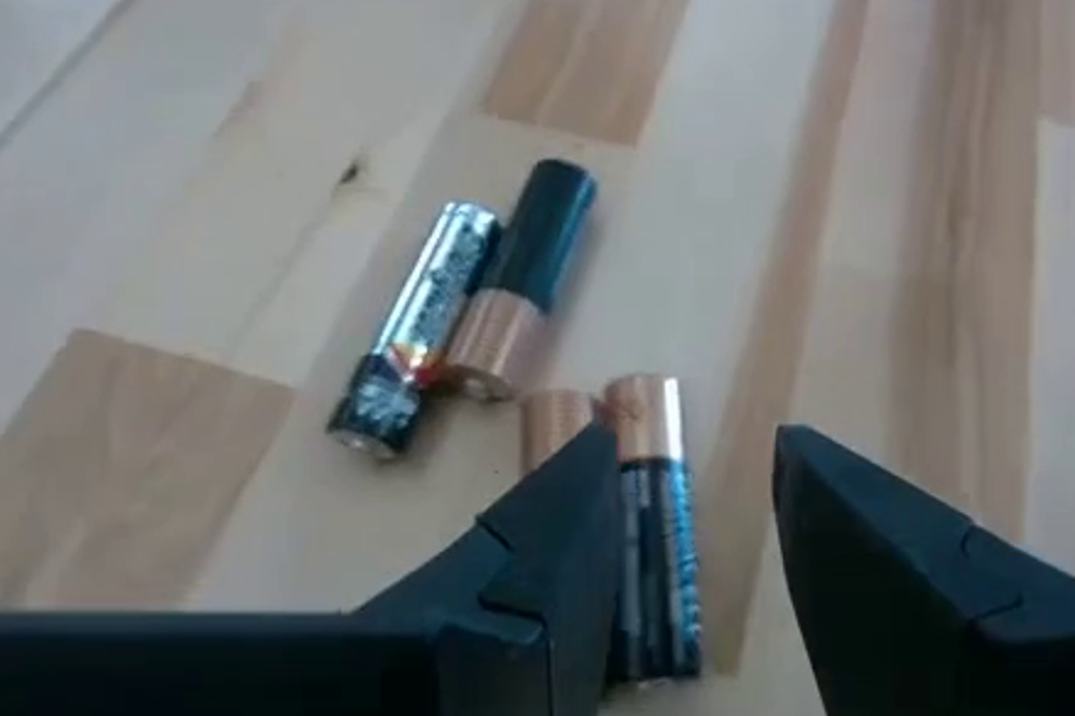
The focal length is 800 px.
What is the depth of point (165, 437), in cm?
13.9
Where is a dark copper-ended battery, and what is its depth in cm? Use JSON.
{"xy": [646, 560], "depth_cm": 11.9}
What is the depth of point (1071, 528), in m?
0.137
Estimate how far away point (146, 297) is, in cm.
15.2
